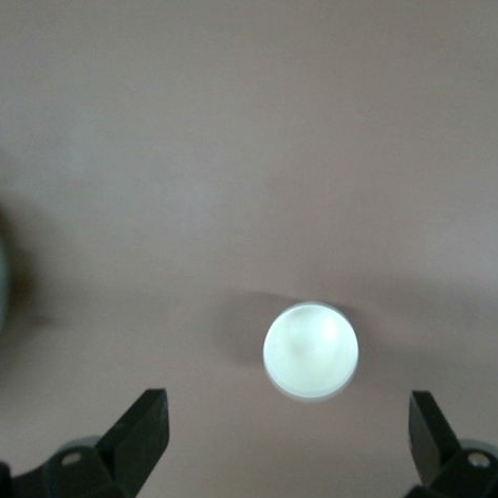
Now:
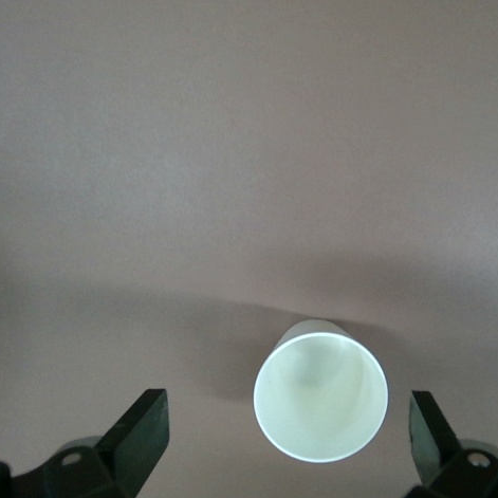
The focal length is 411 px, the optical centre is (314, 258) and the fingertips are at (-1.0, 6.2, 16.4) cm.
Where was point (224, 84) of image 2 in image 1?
[237, 128]
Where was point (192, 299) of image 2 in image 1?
[216, 289]
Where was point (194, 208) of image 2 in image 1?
[216, 221]
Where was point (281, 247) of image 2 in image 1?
[284, 249]
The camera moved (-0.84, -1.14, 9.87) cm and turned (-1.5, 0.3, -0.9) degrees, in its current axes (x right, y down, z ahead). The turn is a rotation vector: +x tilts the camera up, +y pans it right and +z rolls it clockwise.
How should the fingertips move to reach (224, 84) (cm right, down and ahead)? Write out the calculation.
Match in image 1: (237, 128)
Lens distortion: small
Without the rotation = (237, 128) rotated by (1.5, -0.3, 0.9) degrees = (236, 115)
Disparity in y = 115 − 84 = 31 px
Pixels from centre = 115 − 258 = -143 px
Depth = (focal length × move down − pixels from centre × move ahead) ÷ disparity = (411 × (-1.14) − (-143) × 9.87) ÷ 31 = (-468.54 − (-1411.41)) ÷ 31 = 942.87 ÷ 31 = 30.4 cm
Right of the camera = (x − centre x) × depth ÷ focal length = (224 − 314) × 30.4 ÷ 411 = -6.7 cm
Down from the camera = (y − centre y) × depth ÷ focal length = (84 − 258) × 30.4 ÷ 411 = -12.9 cm
From the fingertips = (right, down, depth) − fingertips = (-6.7, -12.9, 30.4) − (-1.0, 6.2, 16.4) = (-5.7, -19.1, 14.0) cm
Would the fingertips close on that exact spot? no
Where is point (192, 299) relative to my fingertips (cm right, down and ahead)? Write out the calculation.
Match in image 1: (216, 289)
Lens distortion: small
Without the rotation = (216, 289) rotated by (1.5, -0.3, 0.9) degrees = (213, 277)
Disparity in y = 277 − 299 = -22 px
Pixels from centre = 277 − 258 = 19 px
Depth = (focal length × move down − pixels from centre × move ahead) ÷ disparity = (411 × (-1.14) − 19 × 9.87) ÷ (-22) = (-468.54 − 187.53) ÷ (-22) = -656.07 ÷ (-22) = 29.8 cm
Right of the camera = (x − centre x) × depth ÷ focal length = (192 − 314) × 29.8 ÷ 411 = -8.8 cm
Down from the camera = (y − centre y) × depth ÷ focal length = (299 − 258) × 29.8 ÷ 411 = 3.0 cm
From the fingertips = (right, down, depth) − fingertips = (-8.8, 3.0, 29.8) − (-1.0, 6.2, 16.4) = (-7.8, -3.2, 13.4) cm
Would the fingertips close on that exact spot? no
